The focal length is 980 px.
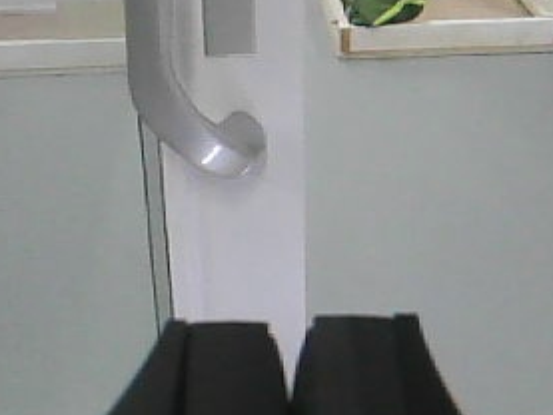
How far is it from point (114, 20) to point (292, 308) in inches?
7.64

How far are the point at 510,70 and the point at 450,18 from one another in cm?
39.2

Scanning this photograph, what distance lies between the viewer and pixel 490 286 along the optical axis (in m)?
1.72

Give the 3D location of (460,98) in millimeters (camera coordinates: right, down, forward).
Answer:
(460, -272, 2450)

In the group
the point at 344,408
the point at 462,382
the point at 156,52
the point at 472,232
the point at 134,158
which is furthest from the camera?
the point at 472,232

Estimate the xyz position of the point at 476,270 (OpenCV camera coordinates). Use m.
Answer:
(0.356, 0.112, 1.767)

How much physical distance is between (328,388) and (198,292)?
472 millimetres

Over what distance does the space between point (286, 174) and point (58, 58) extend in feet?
0.44

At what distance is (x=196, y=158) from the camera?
478 millimetres

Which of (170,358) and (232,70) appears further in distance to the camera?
(232,70)

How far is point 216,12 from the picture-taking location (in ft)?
1.60

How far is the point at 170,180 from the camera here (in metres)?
0.53

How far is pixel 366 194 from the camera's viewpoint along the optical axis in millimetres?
2023

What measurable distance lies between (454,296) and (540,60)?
1179 mm

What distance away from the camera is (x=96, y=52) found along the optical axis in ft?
1.68

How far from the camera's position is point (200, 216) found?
54.1 centimetres

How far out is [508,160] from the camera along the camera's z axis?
213.9cm

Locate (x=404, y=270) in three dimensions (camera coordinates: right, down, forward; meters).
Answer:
(0.229, 0.112, 1.773)

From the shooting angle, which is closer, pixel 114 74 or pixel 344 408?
pixel 344 408

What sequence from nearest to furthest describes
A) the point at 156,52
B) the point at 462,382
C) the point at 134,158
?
the point at 156,52 < the point at 134,158 < the point at 462,382

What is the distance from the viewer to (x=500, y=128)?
2288 mm

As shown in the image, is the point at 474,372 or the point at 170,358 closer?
the point at 170,358

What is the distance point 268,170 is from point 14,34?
0.15 metres
